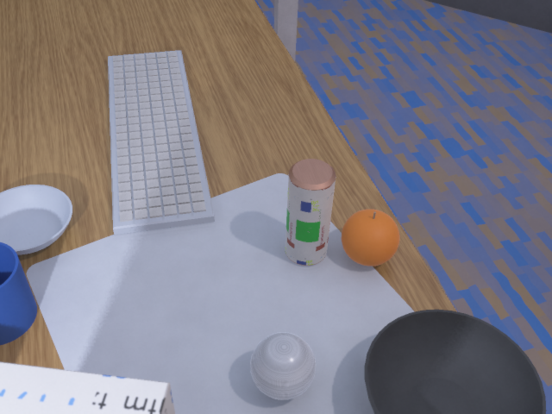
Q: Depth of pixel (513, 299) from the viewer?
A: roughly 177.9cm
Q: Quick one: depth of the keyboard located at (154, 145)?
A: roughly 91.7cm
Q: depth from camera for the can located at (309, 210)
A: roughly 70.3cm
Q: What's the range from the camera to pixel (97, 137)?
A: roughly 95.0cm
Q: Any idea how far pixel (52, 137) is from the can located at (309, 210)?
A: roughly 46.4cm
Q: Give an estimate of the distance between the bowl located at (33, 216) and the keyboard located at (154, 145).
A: roughly 20.1cm
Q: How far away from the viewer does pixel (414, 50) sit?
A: roughly 279.6cm
